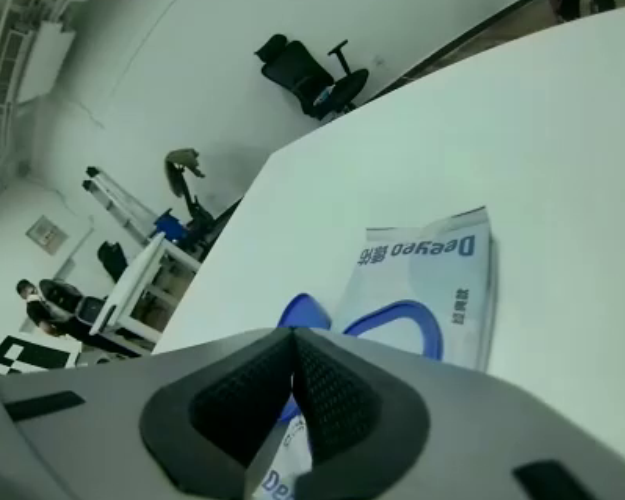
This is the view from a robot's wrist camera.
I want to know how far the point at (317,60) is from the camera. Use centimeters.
About 173.3 cm.
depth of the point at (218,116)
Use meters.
The depth is 2.024 m.
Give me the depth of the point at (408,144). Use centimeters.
The camera is 28.0 cm from the point at (408,144).
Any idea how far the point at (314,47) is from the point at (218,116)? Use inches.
45.8 in or so.
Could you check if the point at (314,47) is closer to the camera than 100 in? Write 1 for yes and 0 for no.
1
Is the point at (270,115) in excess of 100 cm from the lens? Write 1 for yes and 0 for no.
1
